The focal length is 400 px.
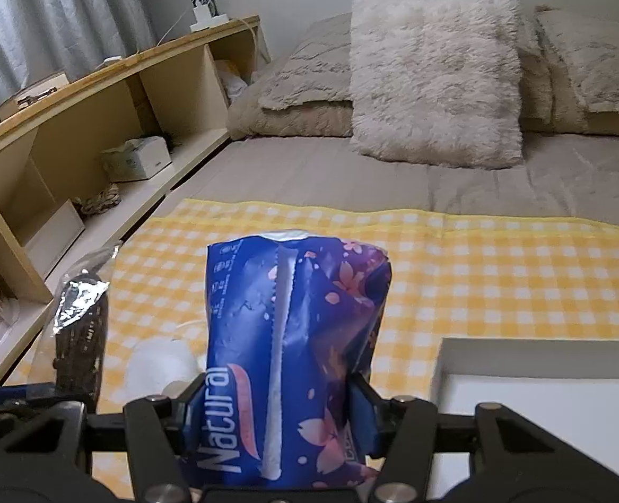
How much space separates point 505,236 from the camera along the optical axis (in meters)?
0.505

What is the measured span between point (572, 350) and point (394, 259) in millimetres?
268

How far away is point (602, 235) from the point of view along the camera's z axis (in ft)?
1.477

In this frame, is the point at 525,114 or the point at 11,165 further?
the point at 525,114

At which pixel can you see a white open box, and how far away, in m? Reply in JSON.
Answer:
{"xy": [567, 393], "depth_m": 0.297}

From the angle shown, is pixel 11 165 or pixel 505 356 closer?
pixel 505 356

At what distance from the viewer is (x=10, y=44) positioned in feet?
2.134

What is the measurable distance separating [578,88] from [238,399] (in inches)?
36.59

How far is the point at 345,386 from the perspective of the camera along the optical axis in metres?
0.123

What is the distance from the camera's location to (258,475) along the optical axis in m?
0.103

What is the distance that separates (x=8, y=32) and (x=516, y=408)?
1.184 metres

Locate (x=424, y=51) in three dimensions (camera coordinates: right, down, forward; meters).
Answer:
(0.219, -0.378, 0.657)

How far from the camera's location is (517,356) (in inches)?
12.55

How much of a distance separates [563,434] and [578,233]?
314 millimetres

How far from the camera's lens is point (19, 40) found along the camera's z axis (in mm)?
671

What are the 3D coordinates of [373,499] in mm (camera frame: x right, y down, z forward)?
(12, 42, 57)

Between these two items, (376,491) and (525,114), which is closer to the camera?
(376,491)

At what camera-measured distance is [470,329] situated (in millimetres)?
399

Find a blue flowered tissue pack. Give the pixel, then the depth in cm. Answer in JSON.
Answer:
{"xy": [291, 340], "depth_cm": 11.7}
